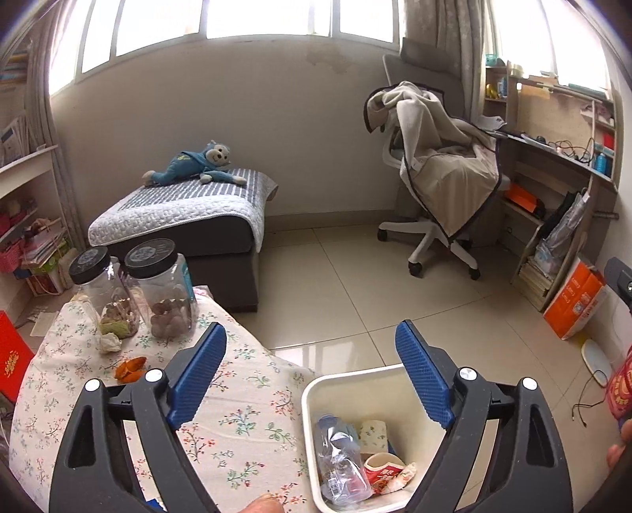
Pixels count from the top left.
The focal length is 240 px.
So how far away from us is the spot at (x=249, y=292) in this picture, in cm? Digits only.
74.0
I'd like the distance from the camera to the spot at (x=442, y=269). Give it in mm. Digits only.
1041
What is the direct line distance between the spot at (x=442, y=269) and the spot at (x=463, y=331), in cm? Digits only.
39.2
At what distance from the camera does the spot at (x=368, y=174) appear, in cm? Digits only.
126.9
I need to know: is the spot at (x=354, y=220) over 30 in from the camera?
yes
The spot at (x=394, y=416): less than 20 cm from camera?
no
